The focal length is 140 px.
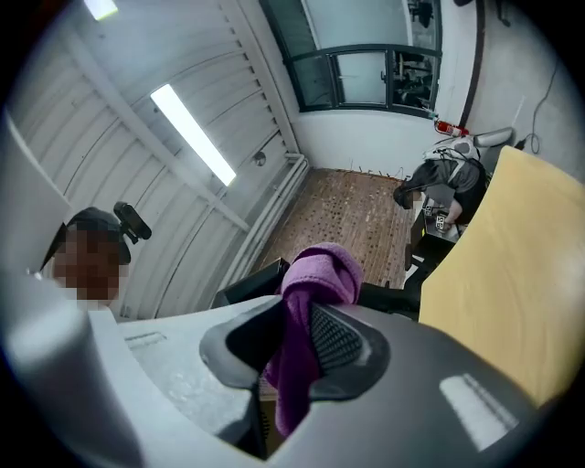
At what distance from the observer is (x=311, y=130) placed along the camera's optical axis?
6.925ft

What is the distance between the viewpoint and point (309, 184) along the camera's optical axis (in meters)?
2.658

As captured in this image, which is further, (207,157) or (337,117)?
(337,117)

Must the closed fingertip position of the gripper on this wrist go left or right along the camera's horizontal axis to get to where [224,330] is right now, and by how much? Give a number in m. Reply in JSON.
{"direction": "left", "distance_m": 0.033}

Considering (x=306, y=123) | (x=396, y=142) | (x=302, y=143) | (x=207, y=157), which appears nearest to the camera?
(x=207, y=157)

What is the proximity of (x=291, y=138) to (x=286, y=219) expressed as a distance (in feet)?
5.161

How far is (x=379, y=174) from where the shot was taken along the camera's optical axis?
1.799m

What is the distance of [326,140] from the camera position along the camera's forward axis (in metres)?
2.156

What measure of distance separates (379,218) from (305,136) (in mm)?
1959

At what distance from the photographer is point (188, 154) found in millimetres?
1193

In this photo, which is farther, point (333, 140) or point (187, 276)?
point (333, 140)

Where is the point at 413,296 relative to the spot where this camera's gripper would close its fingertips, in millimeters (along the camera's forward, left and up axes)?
(604, -791, -381)

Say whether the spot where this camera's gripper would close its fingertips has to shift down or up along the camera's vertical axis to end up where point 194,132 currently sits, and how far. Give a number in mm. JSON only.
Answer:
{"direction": "up", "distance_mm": 938}

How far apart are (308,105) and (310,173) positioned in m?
1.317

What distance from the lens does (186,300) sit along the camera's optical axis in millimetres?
1630

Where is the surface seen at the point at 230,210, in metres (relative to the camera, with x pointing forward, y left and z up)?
(1.736, 0.885, 0.287)

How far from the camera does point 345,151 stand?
2.174 m

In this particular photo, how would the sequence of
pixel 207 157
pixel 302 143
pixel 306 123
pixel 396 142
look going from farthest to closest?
pixel 302 143 > pixel 306 123 > pixel 396 142 > pixel 207 157

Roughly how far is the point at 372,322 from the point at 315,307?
0.039 metres

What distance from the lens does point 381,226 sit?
73.48 inches

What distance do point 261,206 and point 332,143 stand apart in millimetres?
1725

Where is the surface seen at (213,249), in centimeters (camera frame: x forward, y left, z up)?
(190.3, 126.6, -27.3)

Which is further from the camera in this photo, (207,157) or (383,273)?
(383,273)

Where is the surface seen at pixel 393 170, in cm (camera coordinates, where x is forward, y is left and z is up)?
(199.5, -168.2, 107.3)

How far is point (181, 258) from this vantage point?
1.481m

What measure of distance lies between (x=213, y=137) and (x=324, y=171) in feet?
6.836

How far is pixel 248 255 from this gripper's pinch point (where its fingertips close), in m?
2.079
